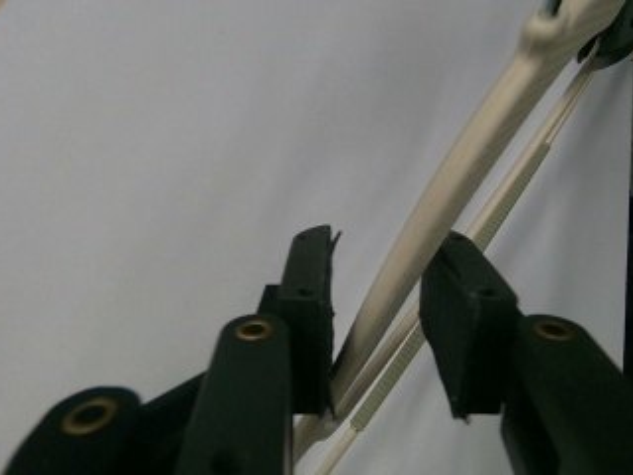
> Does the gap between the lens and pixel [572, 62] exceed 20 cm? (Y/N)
Y.
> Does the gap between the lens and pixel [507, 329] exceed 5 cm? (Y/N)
Y.
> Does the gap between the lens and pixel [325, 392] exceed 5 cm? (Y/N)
Y.
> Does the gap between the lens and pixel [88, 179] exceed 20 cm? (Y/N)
Y.
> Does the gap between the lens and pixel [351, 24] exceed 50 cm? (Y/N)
N.
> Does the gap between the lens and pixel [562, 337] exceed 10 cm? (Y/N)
N.
